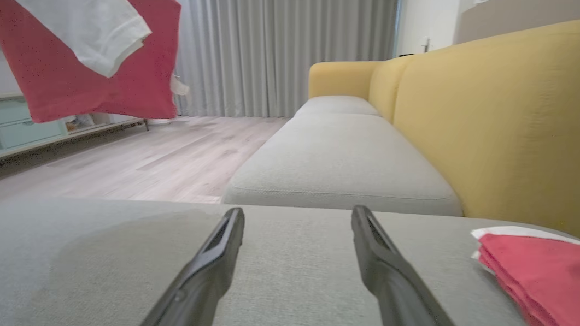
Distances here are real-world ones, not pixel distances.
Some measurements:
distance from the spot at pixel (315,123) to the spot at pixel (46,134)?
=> I'd say 1.98 meters.
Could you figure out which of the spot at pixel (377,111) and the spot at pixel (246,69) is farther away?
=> The spot at pixel (246,69).
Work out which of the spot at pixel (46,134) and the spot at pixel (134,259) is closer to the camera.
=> Should be the spot at pixel (134,259).
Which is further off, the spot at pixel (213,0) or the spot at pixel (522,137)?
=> The spot at pixel (213,0) is the farther one.
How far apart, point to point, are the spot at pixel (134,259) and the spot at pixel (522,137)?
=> Roughly 0.63 meters.
